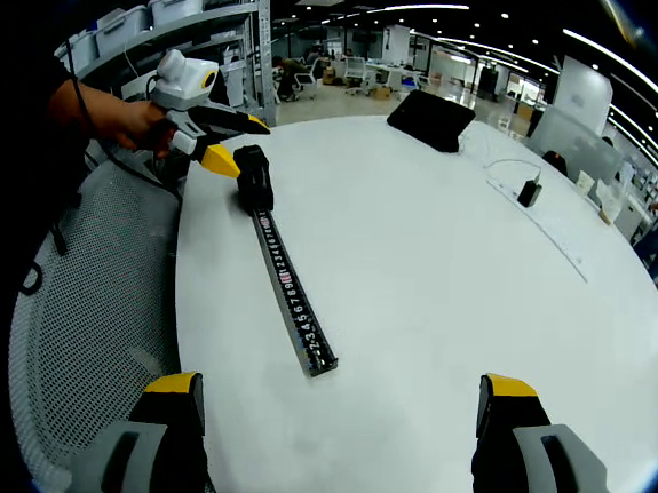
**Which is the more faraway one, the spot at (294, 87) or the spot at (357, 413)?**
the spot at (294, 87)

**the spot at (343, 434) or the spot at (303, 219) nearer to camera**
the spot at (343, 434)

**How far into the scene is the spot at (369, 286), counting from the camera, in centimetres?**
24.7 centimeters

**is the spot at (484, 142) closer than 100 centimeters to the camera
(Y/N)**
Y

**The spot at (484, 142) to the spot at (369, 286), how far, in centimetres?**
66.6 centimeters

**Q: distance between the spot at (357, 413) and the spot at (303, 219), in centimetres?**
24.1 centimeters

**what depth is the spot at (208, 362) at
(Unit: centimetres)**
18.9 centimeters

